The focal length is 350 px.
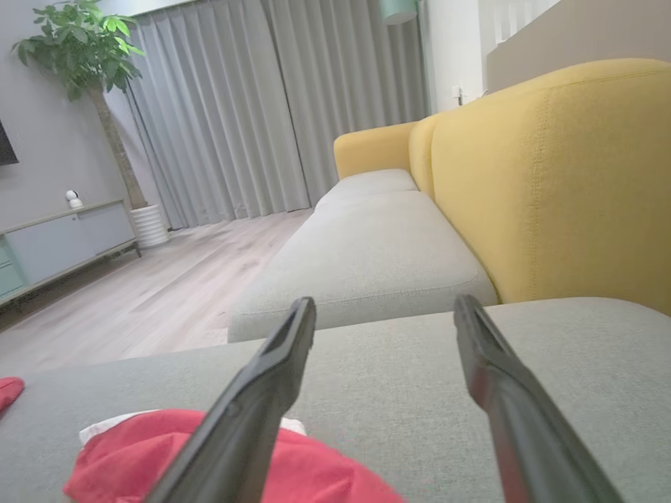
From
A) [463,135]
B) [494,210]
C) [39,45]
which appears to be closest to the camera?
[494,210]

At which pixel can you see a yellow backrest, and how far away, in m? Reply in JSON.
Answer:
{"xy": [560, 175], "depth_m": 0.489}

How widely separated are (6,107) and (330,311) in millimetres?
3118

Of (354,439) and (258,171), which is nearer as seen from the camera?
(354,439)

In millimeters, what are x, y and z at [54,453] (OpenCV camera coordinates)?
(-283, 203, 356)

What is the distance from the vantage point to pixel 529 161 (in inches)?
20.35

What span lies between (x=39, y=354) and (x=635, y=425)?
206.4 centimetres

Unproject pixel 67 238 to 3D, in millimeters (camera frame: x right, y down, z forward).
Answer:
(-1745, -78, 2457)

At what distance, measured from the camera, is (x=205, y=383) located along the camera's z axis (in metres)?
0.42

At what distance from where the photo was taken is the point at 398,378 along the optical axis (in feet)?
1.13

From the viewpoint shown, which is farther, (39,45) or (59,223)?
(39,45)

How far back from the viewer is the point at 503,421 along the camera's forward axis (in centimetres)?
6.6

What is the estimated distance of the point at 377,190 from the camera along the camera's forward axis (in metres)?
1.82

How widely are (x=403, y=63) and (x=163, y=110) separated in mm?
2462

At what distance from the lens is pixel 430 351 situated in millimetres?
382

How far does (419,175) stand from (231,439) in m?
1.93

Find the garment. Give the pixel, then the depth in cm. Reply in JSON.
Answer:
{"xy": [121, 454], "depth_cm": 27.9}

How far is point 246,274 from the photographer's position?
2077 millimetres

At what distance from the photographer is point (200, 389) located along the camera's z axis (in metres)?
0.41
